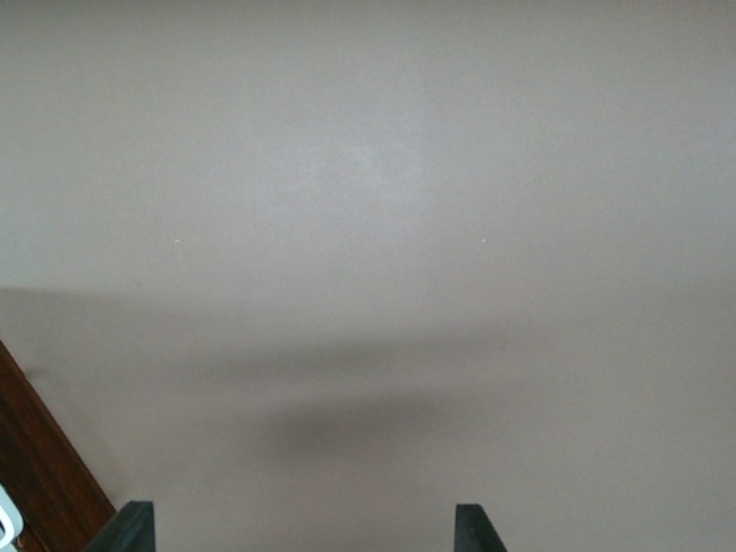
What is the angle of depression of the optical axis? 84 deg.
